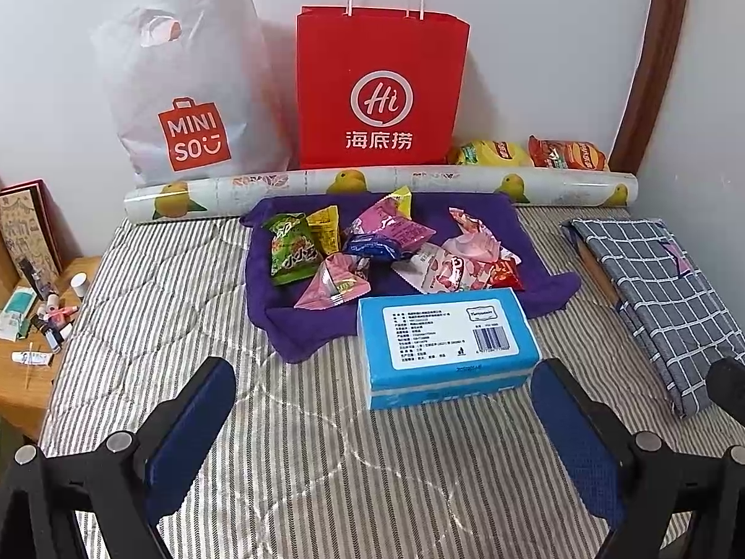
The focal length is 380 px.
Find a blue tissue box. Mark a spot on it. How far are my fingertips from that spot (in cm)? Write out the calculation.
Where the fingertips would meet: at (383, 354), depth ~ 13.1 cm
Blue tissue box: at (446, 346), depth ~ 31.4 cm
Forward = object depth - fingertip depth = 31.4 - 13.1 = 18.3 cm
Right of the fingertips ~ 5.4 cm
Down from the fingertips ~ 4.3 cm
Distance = sqrt(forward**2 + right**2 + down**2) = sqrt(18.3**2 + 5.4**2 + 4.3**2) = 19.6 cm
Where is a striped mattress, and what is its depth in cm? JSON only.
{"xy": [155, 296], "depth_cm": 39.6}
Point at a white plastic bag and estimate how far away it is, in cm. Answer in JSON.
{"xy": [186, 86], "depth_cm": 39.3}
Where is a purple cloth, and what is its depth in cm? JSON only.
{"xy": [291, 321], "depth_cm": 35.0}
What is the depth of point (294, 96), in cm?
56.6
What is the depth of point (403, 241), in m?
0.432
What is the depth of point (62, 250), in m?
0.638
